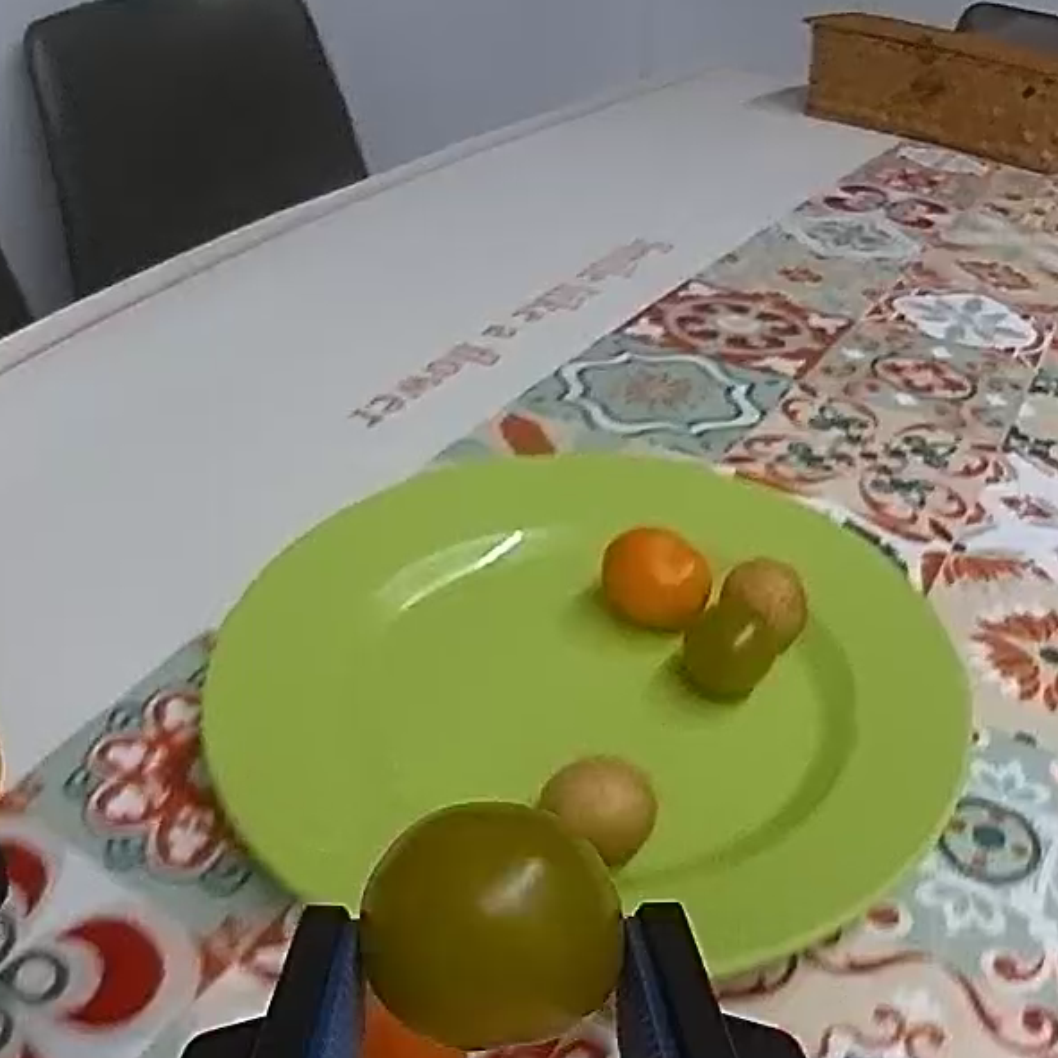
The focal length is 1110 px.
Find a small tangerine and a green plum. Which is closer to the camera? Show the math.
Small tangerine: pixel (654, 573), depth ≈ 32.9 cm
Green plum: pixel (491, 924), depth ≈ 11.1 cm
Comparison: 11.1 < 32.9
Closer: green plum
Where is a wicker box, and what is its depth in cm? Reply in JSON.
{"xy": [944, 68], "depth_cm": 82.1}
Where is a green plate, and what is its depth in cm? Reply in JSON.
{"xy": [475, 659], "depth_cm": 33.5}
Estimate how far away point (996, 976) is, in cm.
24.4
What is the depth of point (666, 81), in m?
1.043
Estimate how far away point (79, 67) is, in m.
0.943
